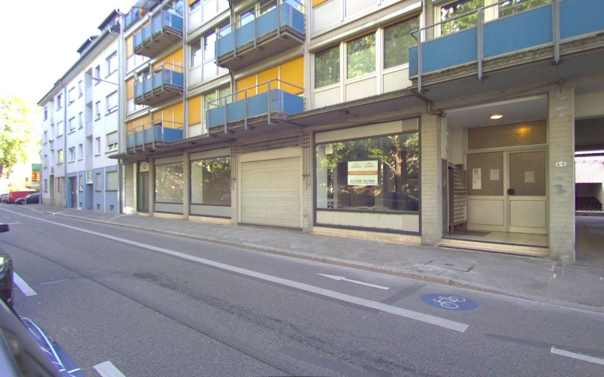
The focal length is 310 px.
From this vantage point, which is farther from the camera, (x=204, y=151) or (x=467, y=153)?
(x=204, y=151)

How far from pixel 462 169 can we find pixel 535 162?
69.7 inches

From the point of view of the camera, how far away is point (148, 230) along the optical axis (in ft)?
43.5

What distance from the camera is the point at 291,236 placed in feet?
32.6

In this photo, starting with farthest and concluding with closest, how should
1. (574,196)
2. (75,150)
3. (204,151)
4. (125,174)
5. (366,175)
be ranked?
(75,150) > (125,174) > (204,151) > (366,175) > (574,196)

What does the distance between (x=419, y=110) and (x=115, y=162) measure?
2124 centimetres

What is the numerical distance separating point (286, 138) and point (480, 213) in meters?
6.60

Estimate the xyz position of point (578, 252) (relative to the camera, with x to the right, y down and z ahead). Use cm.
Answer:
(541, 121, 603)

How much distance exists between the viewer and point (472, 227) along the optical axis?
9452mm

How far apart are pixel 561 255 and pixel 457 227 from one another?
3333 mm

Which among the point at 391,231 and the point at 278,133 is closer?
the point at 391,231

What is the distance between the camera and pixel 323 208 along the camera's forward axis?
1015 cm

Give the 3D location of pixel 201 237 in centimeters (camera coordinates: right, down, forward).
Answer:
(-324, 166, 1067)

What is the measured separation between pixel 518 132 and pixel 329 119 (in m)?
5.29

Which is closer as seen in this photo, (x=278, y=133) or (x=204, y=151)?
(x=278, y=133)

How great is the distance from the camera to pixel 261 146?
1215 cm

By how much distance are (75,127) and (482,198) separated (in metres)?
34.1

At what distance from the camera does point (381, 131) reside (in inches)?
348

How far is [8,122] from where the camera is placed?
7526 cm

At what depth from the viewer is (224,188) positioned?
72.7ft

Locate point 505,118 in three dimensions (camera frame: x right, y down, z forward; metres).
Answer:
(5.75, -1.85, 8.66)

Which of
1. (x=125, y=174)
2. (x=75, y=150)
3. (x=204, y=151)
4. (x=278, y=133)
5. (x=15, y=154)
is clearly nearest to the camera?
(x=278, y=133)

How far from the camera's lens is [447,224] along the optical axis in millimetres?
8168
